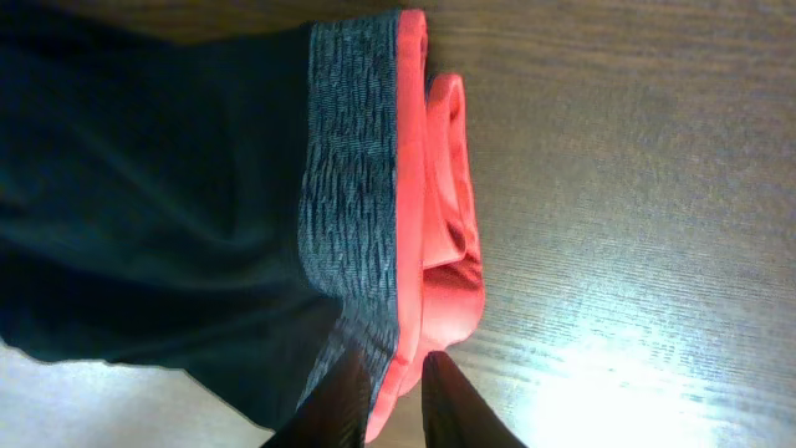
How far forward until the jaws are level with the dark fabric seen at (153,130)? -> 0.132 m
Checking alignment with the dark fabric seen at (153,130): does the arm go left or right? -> left
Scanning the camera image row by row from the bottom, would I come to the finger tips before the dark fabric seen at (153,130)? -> yes
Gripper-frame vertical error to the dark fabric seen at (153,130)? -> up 0.029 m
